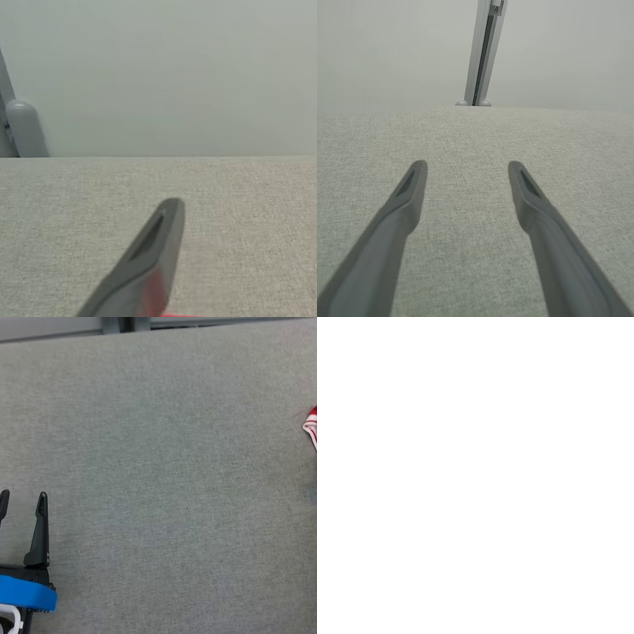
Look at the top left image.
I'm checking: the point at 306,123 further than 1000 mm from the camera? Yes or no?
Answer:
No.
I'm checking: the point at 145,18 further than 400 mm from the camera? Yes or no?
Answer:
Yes.
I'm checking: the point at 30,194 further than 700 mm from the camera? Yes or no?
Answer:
No.
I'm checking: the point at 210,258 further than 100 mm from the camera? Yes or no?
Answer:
Yes.
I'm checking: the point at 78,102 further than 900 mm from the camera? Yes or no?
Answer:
No.
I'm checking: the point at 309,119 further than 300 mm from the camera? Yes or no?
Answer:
Yes.
